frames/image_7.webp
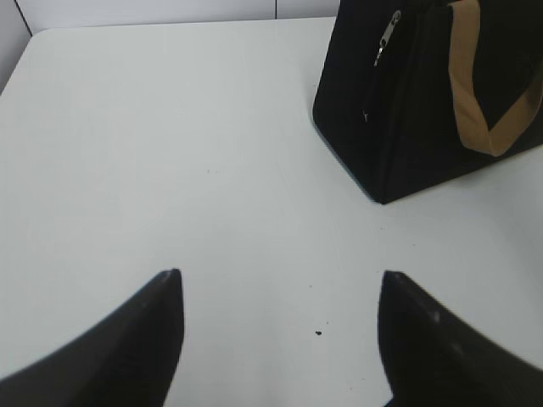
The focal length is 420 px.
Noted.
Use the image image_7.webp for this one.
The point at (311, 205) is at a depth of 42 centimeters.
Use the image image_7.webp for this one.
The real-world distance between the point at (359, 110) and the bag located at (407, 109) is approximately 6 centimeters.
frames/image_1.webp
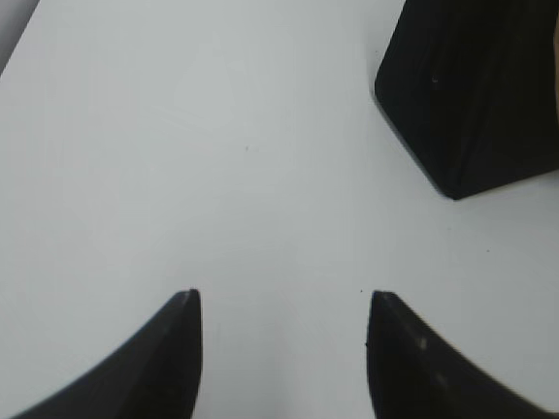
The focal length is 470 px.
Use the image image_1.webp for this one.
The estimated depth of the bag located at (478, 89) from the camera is 33 centimeters.
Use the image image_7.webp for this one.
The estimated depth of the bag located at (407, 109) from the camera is 34 centimeters.
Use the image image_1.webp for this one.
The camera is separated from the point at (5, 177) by 43 centimeters.
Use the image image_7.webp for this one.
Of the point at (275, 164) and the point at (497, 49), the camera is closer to the point at (497, 49).
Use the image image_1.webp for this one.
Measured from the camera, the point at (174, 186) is 42 centimeters away.
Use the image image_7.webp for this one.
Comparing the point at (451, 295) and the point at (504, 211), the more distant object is the point at (504, 211).
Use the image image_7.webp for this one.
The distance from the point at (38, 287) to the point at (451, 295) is 35 centimeters.
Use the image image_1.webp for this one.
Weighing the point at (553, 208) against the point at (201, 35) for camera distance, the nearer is the point at (553, 208).
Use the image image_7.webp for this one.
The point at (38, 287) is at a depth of 36 centimeters.
